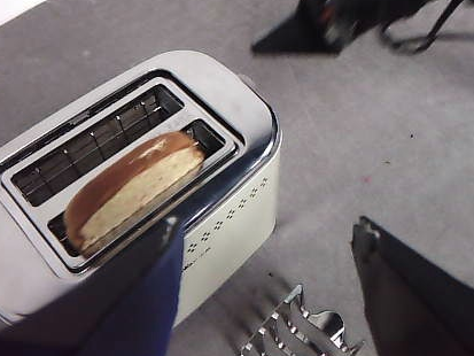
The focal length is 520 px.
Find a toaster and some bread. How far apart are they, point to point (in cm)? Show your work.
Toaster: pixel (5, 207), depth ≈ 38.3 cm
Bread: pixel (136, 182), depth ≈ 34.2 cm
Gap across the image ≈ 10.8 cm
Depth gap = 38.3 - 34.2 = 4.1 cm
Total distance = sqrt(gap across the image^2 + depth gap^2) = sqrt(10.8^2 + 4.1^2) = 11.6 cm
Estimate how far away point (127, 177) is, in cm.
33.6
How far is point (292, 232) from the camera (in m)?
0.569
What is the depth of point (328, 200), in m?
0.593
